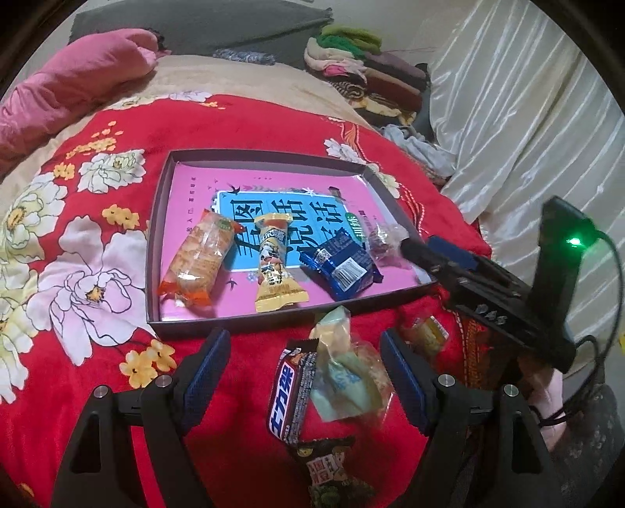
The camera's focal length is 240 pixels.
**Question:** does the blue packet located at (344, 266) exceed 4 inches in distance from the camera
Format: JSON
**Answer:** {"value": true}

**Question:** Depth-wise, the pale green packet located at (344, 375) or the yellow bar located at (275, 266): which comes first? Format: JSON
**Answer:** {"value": "pale green packet"}

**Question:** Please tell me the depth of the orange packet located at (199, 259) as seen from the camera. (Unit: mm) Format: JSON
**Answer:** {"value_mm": 176}

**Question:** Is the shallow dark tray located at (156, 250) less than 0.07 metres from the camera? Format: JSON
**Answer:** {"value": false}

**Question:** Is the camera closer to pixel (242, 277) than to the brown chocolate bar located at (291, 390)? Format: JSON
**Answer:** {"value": false}

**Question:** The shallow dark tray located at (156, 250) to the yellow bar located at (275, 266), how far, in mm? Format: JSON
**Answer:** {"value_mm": 108}

